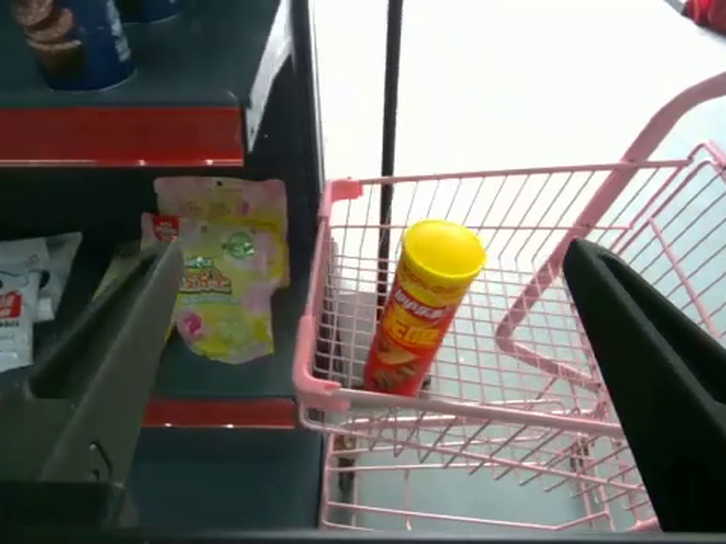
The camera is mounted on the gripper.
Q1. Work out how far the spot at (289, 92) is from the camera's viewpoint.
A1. Around 0.613 m.

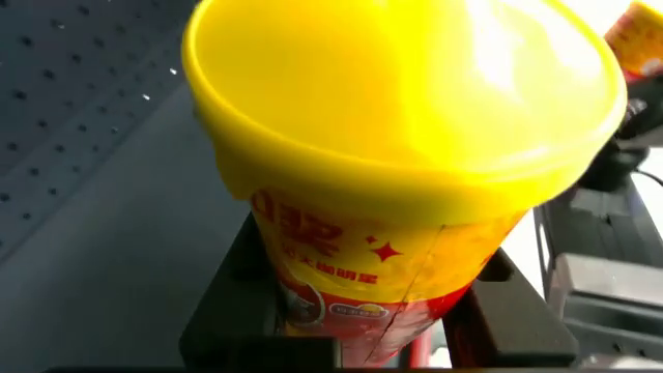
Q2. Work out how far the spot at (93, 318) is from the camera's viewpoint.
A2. Around 0.225 m.

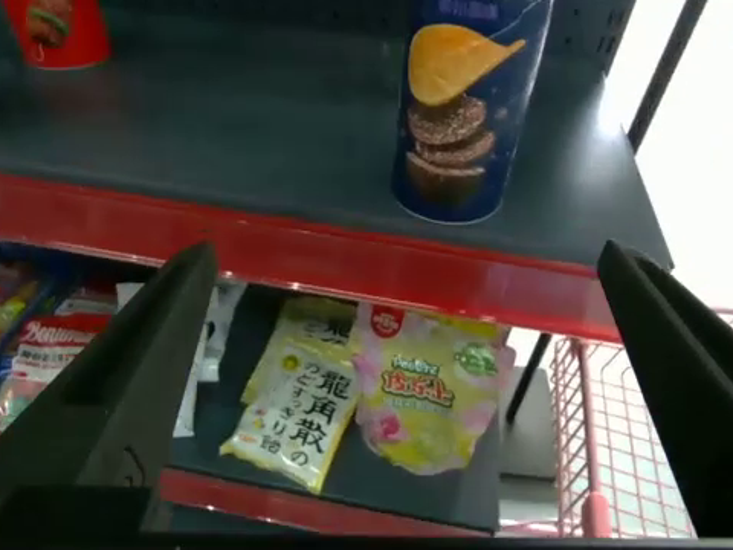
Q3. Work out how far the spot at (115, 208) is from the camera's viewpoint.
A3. Around 0.288 m.

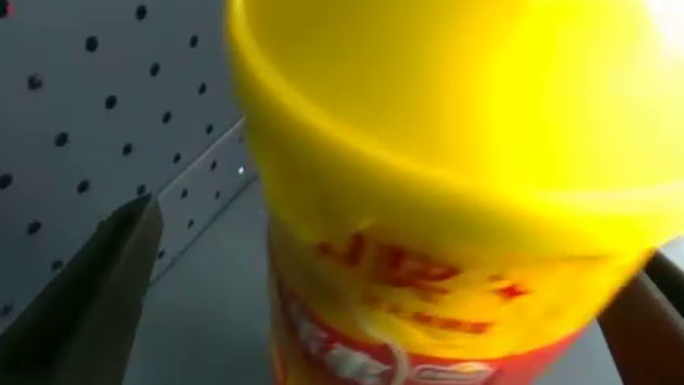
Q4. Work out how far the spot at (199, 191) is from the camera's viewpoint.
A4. Around 0.283 m.

